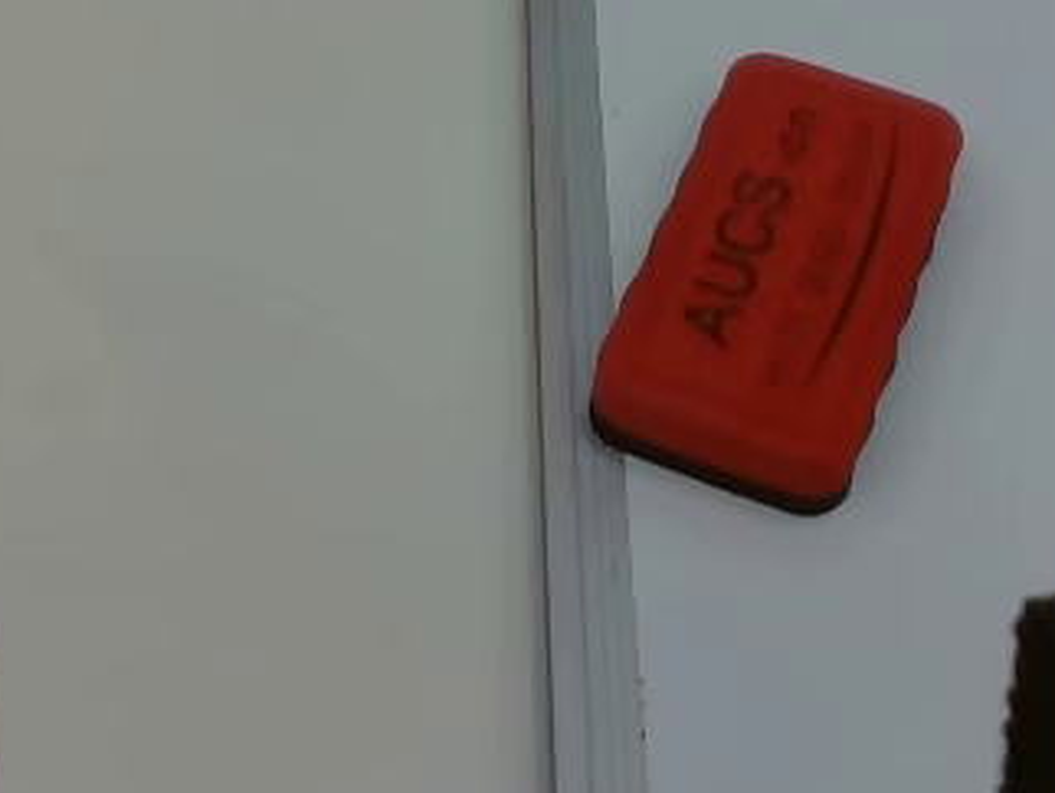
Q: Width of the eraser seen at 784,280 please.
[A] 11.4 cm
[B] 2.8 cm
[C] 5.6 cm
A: [C]
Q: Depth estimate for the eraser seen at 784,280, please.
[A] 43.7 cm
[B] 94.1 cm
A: [A]
